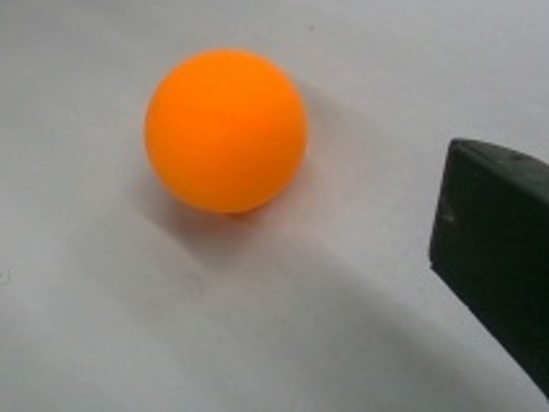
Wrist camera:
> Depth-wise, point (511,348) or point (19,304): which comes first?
point (511,348)
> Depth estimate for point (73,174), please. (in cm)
16.2
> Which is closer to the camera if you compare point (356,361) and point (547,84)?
point (356,361)
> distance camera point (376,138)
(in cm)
15.5
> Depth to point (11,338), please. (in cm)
13.9
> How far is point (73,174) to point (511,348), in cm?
12.3
